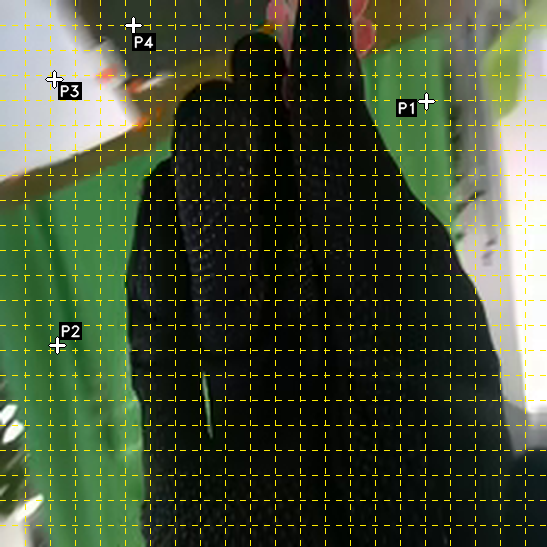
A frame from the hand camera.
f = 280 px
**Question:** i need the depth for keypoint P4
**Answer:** 20.1 cm.

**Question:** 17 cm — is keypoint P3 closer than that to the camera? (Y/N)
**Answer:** N.

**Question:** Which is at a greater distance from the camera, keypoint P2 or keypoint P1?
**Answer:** Keypoint P1.

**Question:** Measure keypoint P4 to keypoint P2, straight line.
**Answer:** 123.2 cm.

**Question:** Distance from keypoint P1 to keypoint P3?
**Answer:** 150.3 cm.

